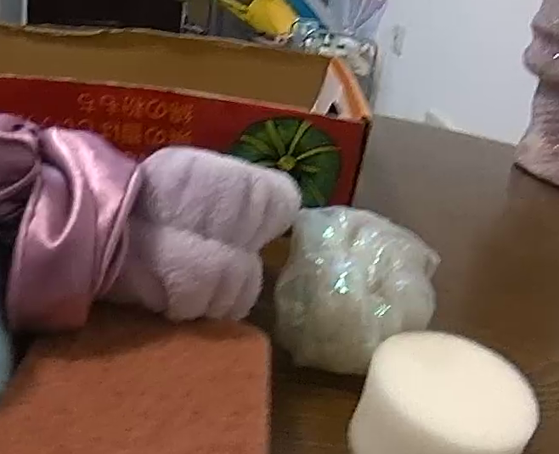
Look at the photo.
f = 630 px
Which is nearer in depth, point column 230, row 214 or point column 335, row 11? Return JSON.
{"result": "point column 230, row 214"}

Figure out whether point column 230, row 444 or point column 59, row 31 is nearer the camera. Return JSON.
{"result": "point column 230, row 444"}

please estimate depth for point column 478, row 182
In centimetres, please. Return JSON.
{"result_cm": 51.7}

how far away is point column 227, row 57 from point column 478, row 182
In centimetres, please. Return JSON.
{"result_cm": 23.1}

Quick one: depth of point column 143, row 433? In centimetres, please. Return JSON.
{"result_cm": 14.6}

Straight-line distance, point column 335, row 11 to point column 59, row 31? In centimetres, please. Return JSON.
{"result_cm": 241.1}

